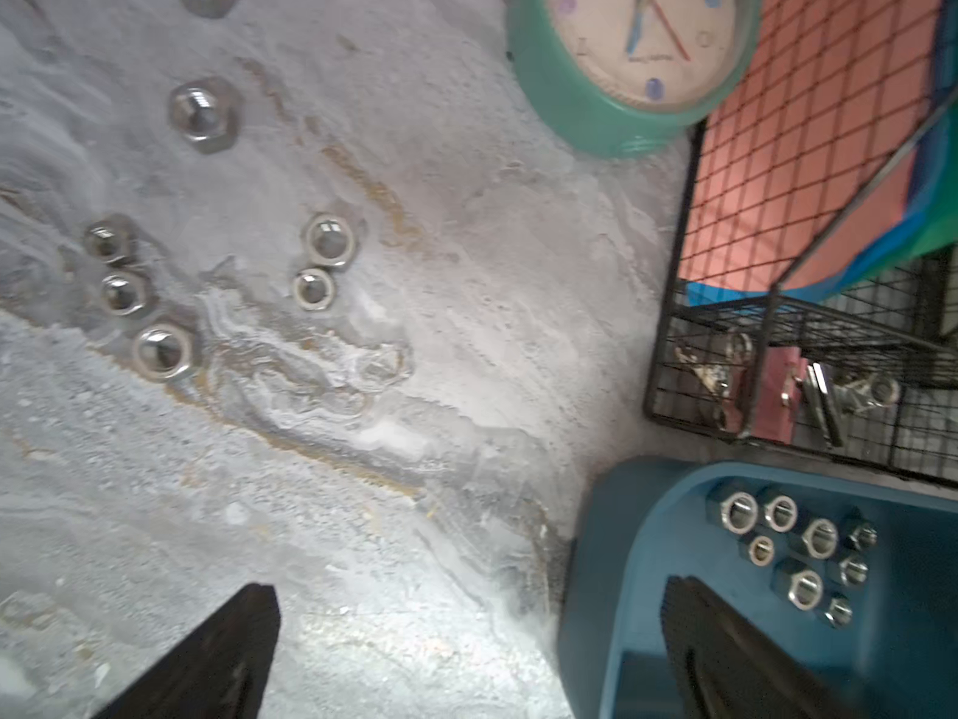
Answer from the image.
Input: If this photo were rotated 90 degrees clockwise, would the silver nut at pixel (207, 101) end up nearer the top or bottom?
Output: Top
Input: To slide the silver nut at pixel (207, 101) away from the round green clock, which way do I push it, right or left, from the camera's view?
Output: Left
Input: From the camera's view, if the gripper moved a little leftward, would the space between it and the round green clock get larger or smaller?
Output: Larger
